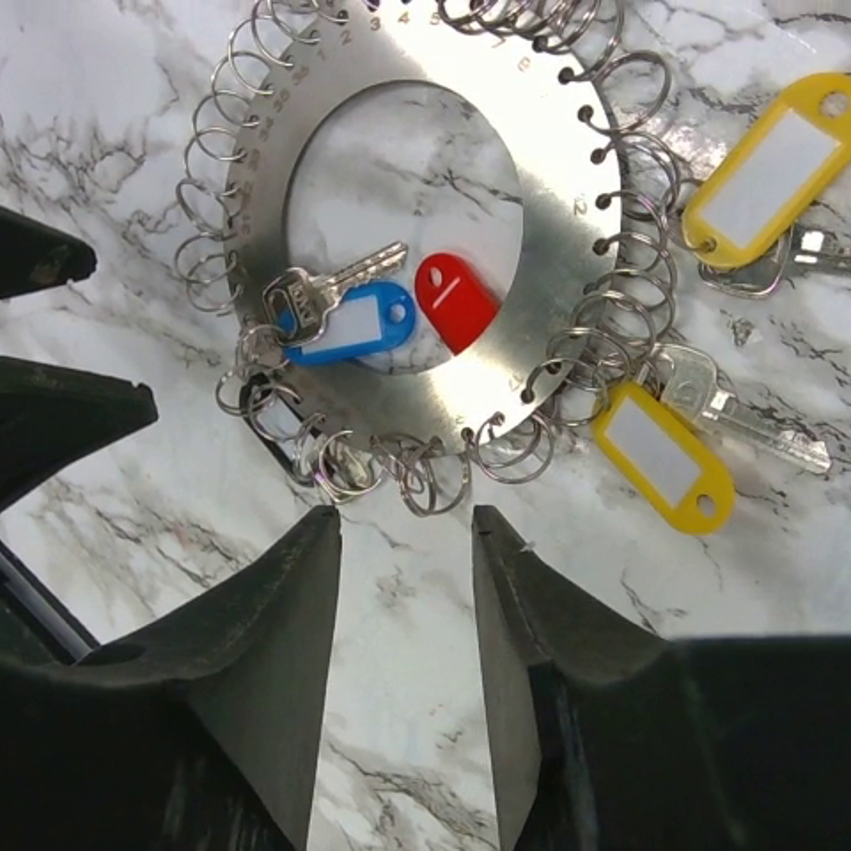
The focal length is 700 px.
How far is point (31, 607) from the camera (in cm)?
37.8
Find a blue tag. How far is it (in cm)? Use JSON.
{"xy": [374, 320], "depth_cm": 22.2}
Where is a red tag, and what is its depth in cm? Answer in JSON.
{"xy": [452, 296], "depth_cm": 20.8}
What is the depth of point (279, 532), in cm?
26.7
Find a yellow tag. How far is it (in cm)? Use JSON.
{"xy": [814, 128], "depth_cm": 15.8}
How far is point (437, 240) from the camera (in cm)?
21.1
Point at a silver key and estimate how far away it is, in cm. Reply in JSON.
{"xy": [713, 408], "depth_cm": 18.2}
